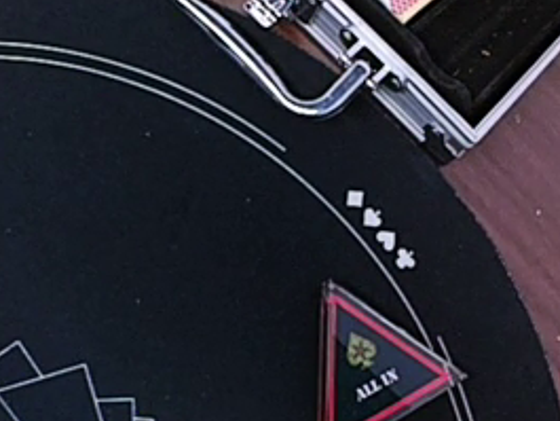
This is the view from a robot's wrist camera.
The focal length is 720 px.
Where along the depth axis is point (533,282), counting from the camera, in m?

0.312 meters

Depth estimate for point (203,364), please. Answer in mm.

260 millimeters

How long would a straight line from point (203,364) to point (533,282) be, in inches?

6.1 inches

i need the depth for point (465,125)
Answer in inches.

11.3 inches

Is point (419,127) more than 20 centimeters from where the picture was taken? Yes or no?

Yes

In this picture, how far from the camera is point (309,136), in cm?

30.1 centimeters

